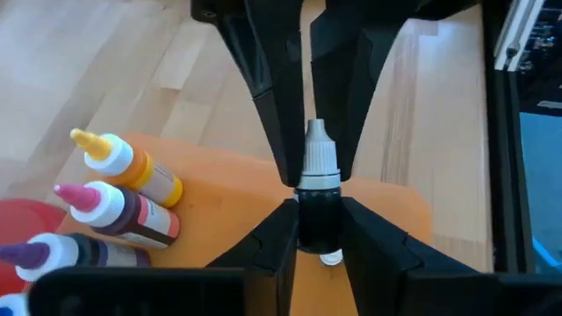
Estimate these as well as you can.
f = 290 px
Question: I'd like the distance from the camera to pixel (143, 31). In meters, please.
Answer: 0.388

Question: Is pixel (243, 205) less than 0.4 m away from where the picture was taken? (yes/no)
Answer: yes

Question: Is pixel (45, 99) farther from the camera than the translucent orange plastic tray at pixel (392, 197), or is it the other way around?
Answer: pixel (45, 99)

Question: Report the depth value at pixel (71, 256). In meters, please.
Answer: 0.173

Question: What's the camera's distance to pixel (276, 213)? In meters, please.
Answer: 0.089

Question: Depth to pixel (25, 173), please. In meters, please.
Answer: 0.306

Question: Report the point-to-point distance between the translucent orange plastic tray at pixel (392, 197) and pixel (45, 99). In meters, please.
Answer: 0.421

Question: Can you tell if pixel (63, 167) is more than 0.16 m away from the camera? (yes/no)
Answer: yes

